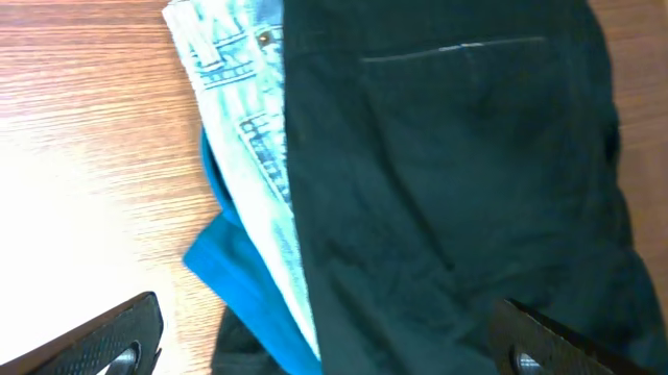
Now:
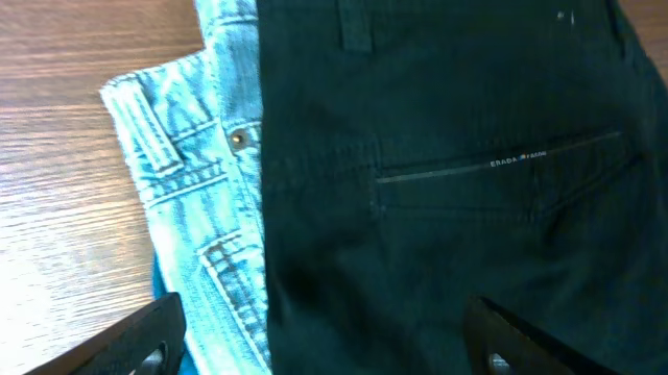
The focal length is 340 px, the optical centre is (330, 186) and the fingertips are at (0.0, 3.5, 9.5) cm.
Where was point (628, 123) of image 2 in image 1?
[551, 31]
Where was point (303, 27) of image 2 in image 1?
out of view
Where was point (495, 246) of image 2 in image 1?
[443, 106]
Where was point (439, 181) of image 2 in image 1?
[404, 62]
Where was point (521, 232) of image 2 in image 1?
[461, 98]
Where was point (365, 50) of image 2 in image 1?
out of view
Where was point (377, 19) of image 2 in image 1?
out of view
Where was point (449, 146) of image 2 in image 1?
[412, 37]
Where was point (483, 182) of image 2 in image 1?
[435, 63]
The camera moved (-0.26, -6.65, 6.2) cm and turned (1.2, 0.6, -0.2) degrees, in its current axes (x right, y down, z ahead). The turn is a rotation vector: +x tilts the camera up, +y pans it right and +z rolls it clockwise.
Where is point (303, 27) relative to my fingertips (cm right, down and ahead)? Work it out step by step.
In image 1: out of view, so can't triangulate
Depth ≈ 12.6 cm
Right of the camera = (x − centre x) × depth ÷ focal length = (303 − 330) × 12.6 ÷ 340 = -1.0 cm
Down from the camera = (y − centre y) × depth ÷ focal length = (27 − 186) × 12.6 ÷ 340 = -5.9 cm
Offset = (right, down, depth) − fingertips = (-1.0, -5.9, 12.6) − (0.0, 3.5, 9.5) = (-1.0, -9.4, 3.1) cm
Is that point where the fingertips would close? no
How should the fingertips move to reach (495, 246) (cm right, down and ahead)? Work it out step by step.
In image 1: (443, 106)
Lens distortion: small
Without the rotation = (443, 106) rotated by (-1.2, -0.6, 0.2) degrees = (439, 114)
Disparity in y = 114 − 246 = -132 px
Pixels from centre = 114 − 186 = -72 px
Depth = (focal length × move down − pixels from centre × move ahead) ÷ disparity = (340 × (-6.65) − (-72) × 6.2) ÷ (-132) = (-2261 − (-446.4)) ÷ (-132) = -1814.6 ÷ (-132) = 13.7 cm
Right of the camera = (x − centre x) × depth ÷ focal length = (495 − 330) × 13.7 ÷ 340 = 6.6 cm
Down from the camera = (y − centre y) × depth ÷ focal length = (246 − 186) × 13.7 ÷ 340 = 2.4 cm
Offset = (right, down, depth) − fingertips = (6.6, 2.4, 13.7) − (0.0, 3.5, 9.5) = (6.6, -1.1, 4.2) cm
Is that point where the fingertips would close? no
